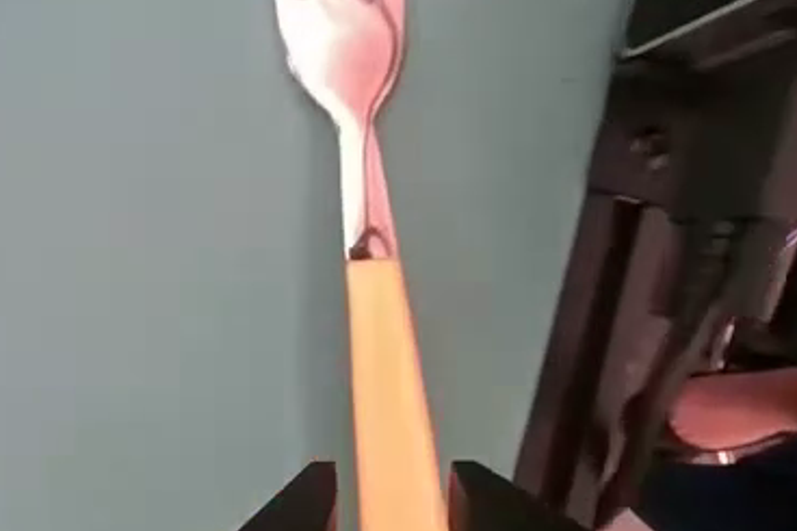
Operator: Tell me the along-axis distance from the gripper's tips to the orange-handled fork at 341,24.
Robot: 4.7cm.
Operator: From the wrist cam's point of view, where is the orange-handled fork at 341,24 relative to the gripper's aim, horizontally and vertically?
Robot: Left by 0.7cm / up by 7.1cm.
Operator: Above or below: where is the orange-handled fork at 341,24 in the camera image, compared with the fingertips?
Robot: Above.
